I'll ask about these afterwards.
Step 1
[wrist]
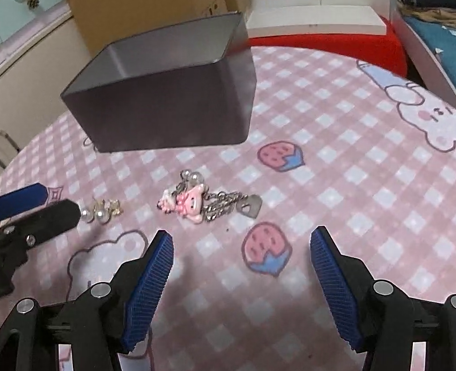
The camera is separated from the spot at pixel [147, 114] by 187 millimeters.
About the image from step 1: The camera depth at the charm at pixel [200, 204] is 167 millimeters.
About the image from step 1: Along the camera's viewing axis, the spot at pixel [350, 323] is 69 millimeters out.
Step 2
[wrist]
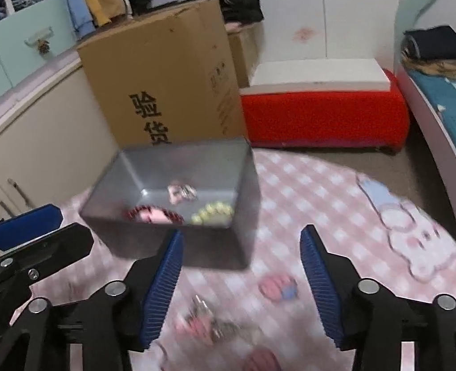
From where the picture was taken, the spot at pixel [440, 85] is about 834 millimeters away.
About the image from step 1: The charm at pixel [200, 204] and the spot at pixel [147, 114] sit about 77 millimeters from each other.
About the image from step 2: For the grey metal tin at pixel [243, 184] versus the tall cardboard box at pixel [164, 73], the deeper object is the tall cardboard box.
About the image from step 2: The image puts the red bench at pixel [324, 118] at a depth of 1152 millimeters.
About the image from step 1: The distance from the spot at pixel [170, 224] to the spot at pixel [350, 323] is 126 millimeters.
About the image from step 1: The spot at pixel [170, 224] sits 171 millimeters from the camera.
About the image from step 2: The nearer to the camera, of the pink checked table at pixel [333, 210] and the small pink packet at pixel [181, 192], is the pink checked table.
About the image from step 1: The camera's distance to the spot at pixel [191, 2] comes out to 659 millimeters.
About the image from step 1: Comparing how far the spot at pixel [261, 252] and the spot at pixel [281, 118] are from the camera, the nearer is the spot at pixel [261, 252].
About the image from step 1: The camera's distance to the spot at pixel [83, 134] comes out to 266 millimeters.
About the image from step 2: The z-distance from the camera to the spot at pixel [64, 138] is 812 millimeters.
